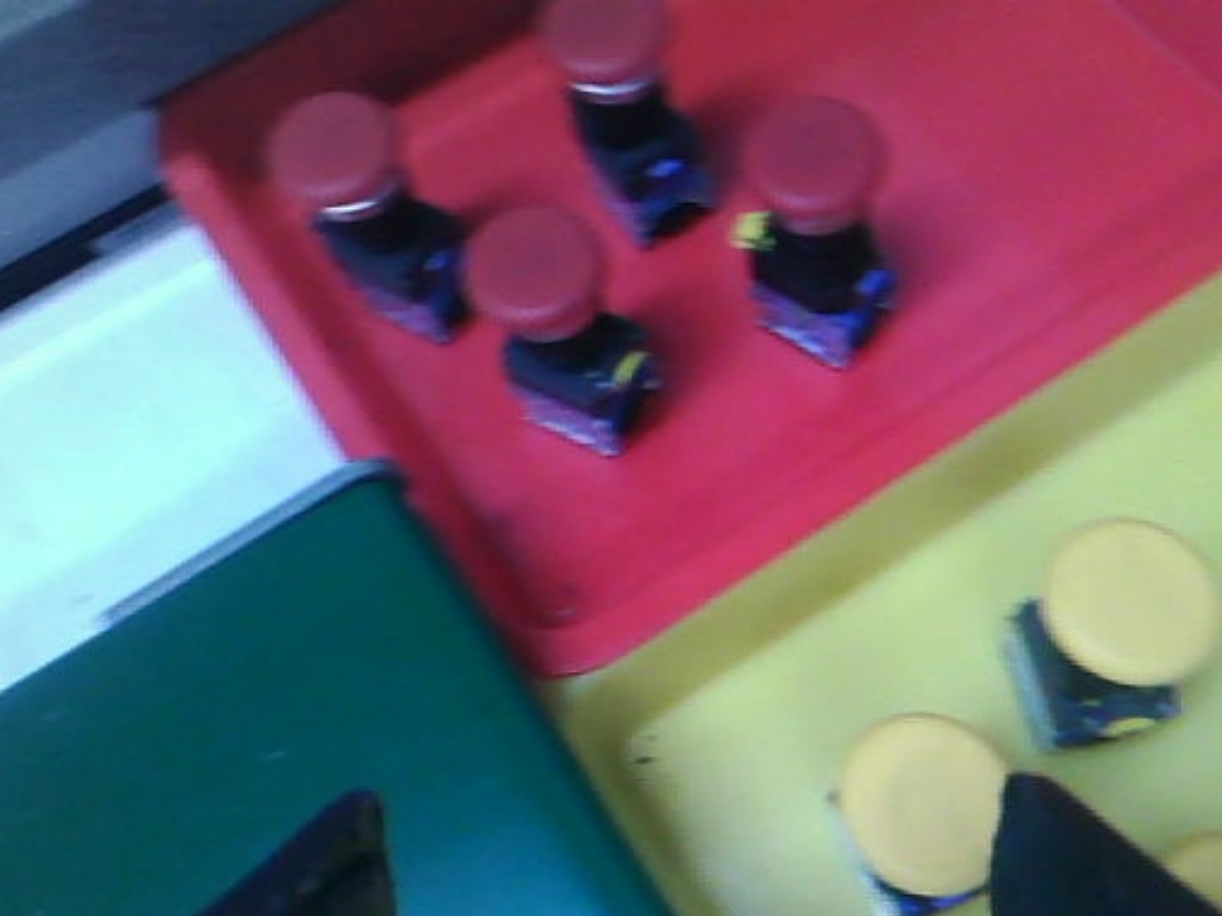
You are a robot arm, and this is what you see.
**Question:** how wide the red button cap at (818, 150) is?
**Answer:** I'd put it at 36 millimeters.

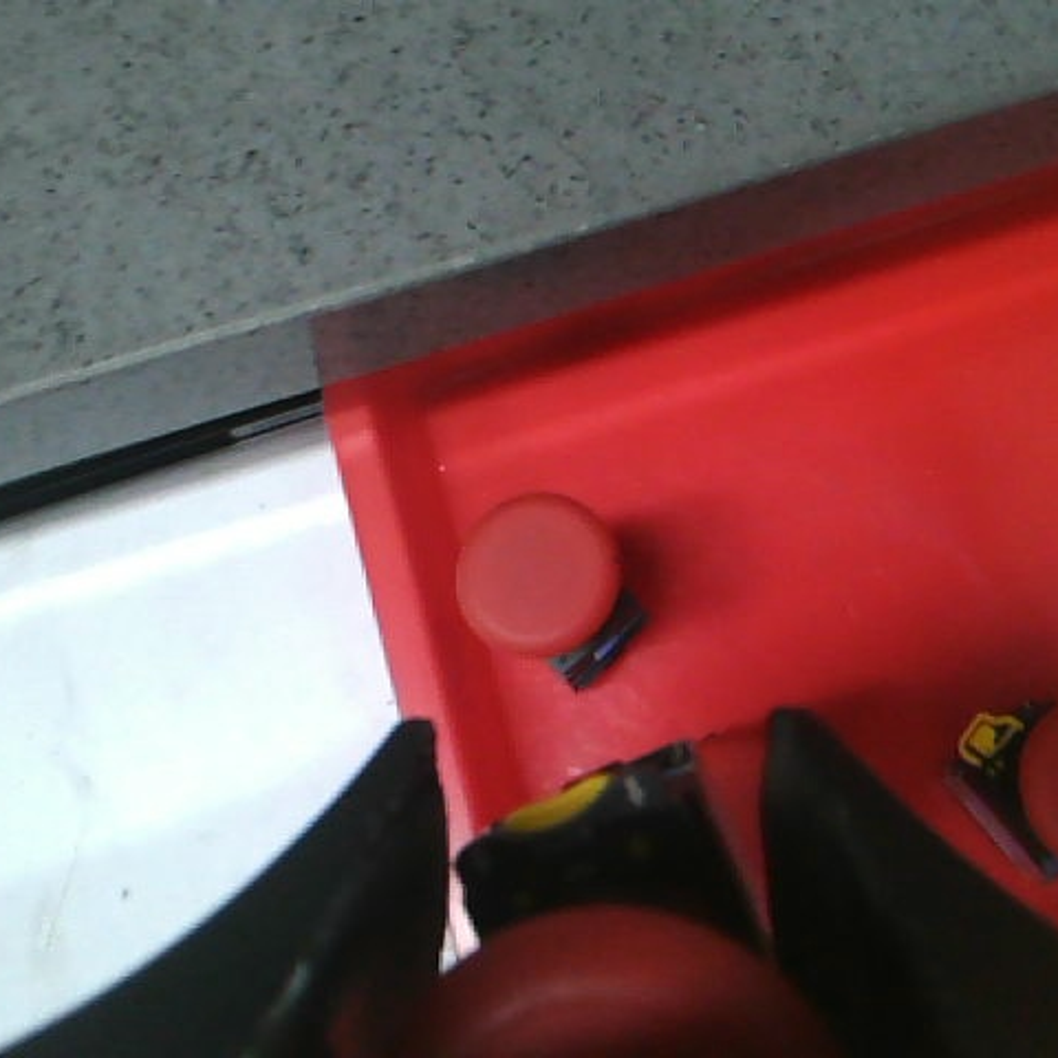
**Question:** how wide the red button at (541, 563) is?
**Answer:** I'd put it at 37 millimeters.

